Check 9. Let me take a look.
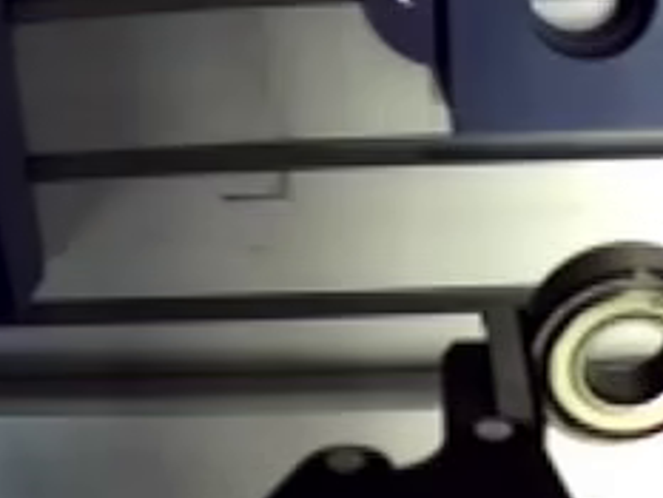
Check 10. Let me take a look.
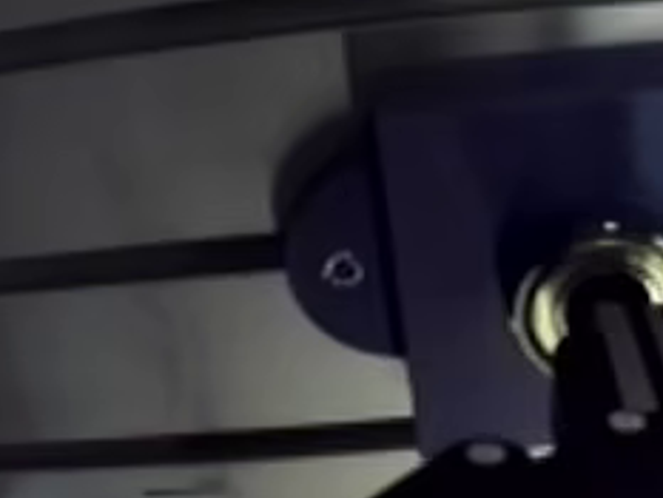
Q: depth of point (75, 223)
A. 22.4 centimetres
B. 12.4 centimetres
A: A. 22.4 centimetres
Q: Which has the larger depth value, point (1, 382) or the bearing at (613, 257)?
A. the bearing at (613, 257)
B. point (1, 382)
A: B. point (1, 382)
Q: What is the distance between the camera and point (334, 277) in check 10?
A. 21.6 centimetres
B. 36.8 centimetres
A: A. 21.6 centimetres
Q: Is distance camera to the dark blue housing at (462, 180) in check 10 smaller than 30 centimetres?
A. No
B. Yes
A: B. Yes
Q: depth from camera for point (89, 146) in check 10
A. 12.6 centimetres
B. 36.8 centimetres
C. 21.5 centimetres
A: C. 21.5 centimetres
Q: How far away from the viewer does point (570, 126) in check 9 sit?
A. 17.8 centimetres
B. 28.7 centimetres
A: B. 28.7 centimetres
